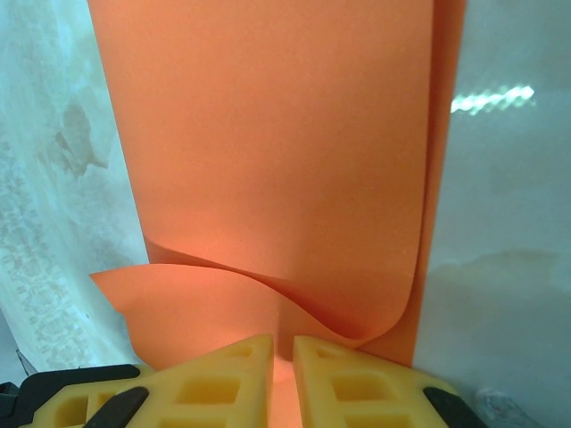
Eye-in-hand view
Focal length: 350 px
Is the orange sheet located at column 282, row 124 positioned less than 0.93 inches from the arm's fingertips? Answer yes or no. No.
